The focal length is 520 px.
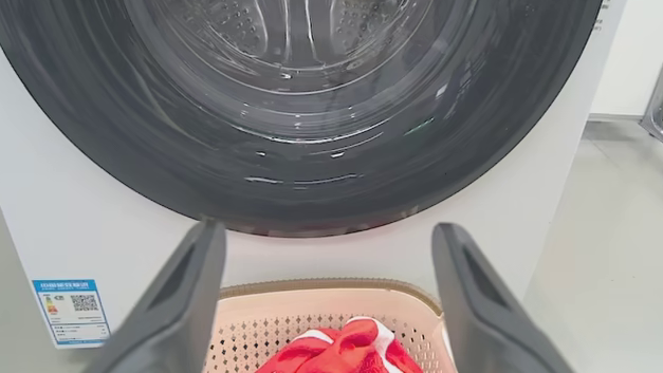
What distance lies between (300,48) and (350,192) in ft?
0.46

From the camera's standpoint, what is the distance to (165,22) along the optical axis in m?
0.44

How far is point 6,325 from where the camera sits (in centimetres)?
66.7

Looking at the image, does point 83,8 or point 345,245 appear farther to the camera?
point 345,245

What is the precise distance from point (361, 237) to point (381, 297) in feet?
0.23

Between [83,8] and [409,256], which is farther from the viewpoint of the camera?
[409,256]

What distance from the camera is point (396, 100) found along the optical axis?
485 mm

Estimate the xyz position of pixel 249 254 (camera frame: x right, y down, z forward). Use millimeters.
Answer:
(-86, 72, 559)

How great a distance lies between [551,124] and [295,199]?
0.26 m

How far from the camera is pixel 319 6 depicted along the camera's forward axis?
1.493 ft

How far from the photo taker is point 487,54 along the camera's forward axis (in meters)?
0.42

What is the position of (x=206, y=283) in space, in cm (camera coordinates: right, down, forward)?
(-2.2, 1.8, 9.6)

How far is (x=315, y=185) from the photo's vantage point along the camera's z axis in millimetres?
476

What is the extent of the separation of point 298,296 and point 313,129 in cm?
18.6

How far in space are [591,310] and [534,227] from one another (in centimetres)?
26.4

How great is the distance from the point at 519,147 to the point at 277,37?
0.26 metres

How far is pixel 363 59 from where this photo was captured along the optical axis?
482 mm

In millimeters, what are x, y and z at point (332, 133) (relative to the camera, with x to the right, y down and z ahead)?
(2, -49, 494)

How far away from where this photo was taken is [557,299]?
30.29 inches

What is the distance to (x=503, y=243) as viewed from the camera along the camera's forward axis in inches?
23.27
